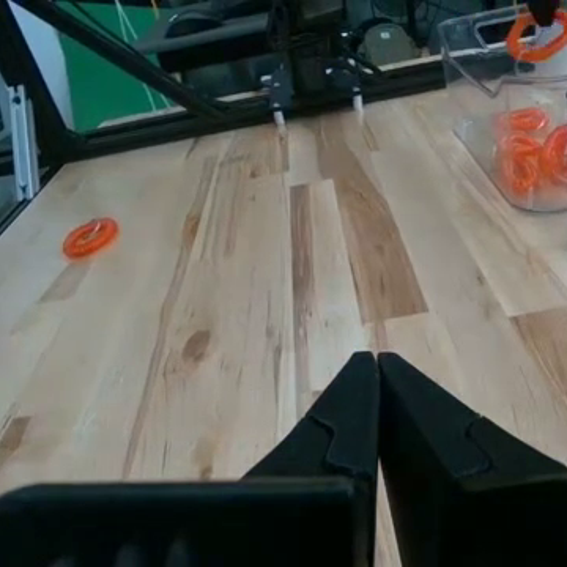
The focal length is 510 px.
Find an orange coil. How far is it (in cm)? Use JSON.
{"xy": [92, 237], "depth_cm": 50.1}
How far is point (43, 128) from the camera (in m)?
0.696
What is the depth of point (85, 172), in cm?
69.8
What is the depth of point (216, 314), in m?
0.371
